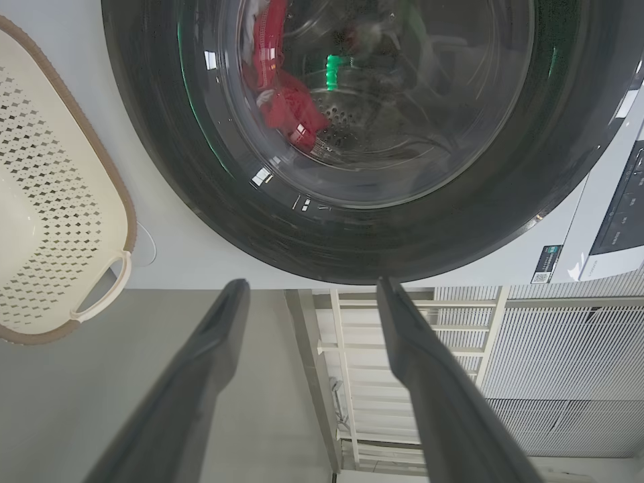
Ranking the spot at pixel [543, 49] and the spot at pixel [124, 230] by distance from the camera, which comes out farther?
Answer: Of the spot at pixel [543, 49] and the spot at pixel [124, 230], the more remote from the camera is the spot at pixel [124, 230].
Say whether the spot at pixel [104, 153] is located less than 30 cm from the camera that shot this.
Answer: No
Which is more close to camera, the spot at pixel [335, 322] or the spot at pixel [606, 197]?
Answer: In this photo, of the spot at pixel [335, 322] and the spot at pixel [606, 197], the one closer to the camera is the spot at pixel [606, 197].
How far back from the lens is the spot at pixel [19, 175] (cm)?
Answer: Seen from the camera, the spot at pixel [19, 175] lies at a depth of 40.1 cm.
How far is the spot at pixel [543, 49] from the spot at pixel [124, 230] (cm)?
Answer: From the spot at pixel [543, 49] to the spot at pixel [124, 230] it is 49.7 cm.
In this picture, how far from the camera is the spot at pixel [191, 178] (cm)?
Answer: The spot at pixel [191, 178] sits 35.9 cm from the camera.
